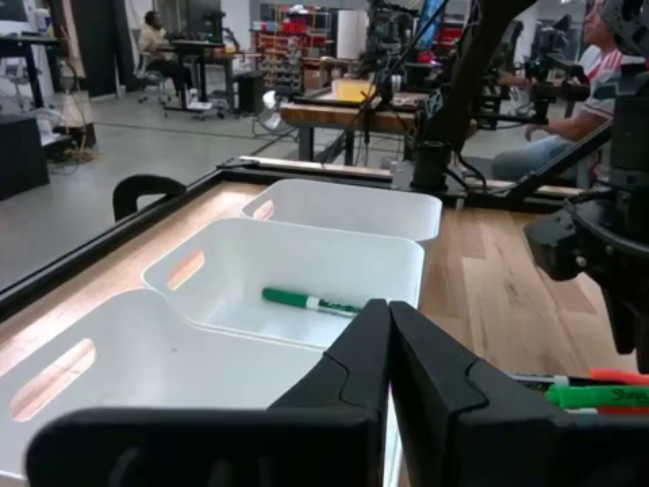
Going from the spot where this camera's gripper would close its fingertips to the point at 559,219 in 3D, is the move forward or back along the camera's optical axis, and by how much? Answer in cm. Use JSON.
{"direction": "forward", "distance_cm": 19.9}

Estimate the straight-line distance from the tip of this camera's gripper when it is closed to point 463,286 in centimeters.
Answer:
39.3

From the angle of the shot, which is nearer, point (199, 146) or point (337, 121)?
point (337, 121)

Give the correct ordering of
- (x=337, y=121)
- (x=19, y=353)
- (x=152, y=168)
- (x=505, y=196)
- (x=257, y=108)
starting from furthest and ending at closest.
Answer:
(x=257, y=108) → (x=152, y=168) → (x=337, y=121) → (x=505, y=196) → (x=19, y=353)

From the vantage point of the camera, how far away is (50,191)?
3117 millimetres

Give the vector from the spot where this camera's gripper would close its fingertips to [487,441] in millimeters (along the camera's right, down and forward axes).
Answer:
(2, 4, -58)

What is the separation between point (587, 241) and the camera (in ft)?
0.910

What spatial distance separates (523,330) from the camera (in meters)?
0.398

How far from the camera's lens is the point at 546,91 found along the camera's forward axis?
5.098ft

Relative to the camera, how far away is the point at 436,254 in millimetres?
545

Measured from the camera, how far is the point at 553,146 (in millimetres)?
1616

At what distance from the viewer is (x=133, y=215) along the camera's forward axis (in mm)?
587

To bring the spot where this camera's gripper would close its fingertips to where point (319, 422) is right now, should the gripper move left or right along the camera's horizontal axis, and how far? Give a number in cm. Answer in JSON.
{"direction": "left", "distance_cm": 1.8}

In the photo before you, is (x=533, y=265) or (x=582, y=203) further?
(x=533, y=265)

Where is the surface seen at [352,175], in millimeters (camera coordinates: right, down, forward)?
(53, -126, 810)

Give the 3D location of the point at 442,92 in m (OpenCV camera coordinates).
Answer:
(0.172, -0.219, 0.625)

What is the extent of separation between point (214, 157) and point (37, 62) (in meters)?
1.597

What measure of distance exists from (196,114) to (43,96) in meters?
1.340

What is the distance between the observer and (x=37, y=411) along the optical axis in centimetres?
23.1

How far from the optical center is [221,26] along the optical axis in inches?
170.45

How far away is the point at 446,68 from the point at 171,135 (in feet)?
12.835

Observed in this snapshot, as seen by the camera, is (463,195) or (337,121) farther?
(337,121)

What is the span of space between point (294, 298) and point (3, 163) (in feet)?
10.714

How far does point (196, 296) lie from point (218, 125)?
4.146 metres

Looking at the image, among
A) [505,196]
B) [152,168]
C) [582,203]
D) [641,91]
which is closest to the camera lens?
[641,91]

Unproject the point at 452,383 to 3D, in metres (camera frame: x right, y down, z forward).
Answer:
(0.019, 0.021, 0.064)

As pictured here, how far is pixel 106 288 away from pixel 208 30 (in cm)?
455.1
